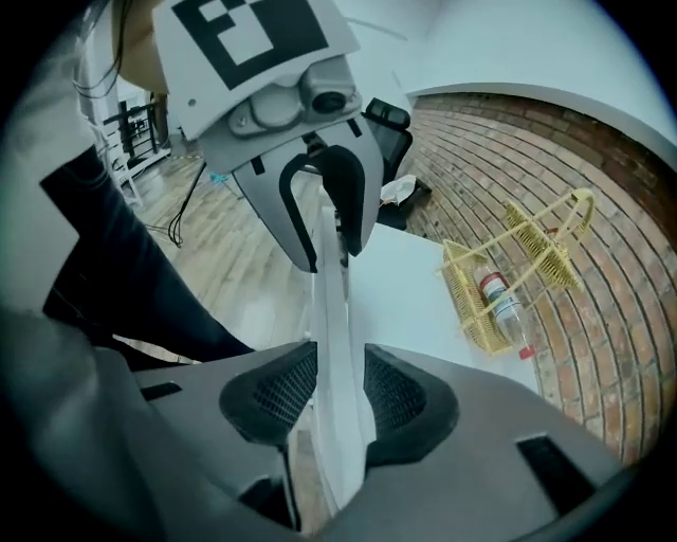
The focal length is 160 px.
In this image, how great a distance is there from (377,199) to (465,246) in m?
0.747

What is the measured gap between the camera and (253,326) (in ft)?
2.677

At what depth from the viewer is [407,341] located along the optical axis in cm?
22.2

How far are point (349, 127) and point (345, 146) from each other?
0.016m

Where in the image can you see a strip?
[332, 317]

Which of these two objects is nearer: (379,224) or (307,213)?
(379,224)

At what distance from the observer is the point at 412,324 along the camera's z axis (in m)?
0.242

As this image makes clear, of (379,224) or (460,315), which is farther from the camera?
(379,224)

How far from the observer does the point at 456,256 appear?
0.334 metres

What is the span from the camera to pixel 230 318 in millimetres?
791

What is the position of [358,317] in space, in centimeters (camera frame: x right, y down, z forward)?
(2.6, 7.3, 23.1)

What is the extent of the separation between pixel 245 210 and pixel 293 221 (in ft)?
5.128

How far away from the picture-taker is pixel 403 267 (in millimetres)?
320

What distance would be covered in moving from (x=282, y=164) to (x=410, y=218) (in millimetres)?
1227

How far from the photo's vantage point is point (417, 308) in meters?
0.264

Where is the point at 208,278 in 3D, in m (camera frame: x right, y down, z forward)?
(-0.847, 0.070, 0.865)

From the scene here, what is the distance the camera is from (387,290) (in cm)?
27.4
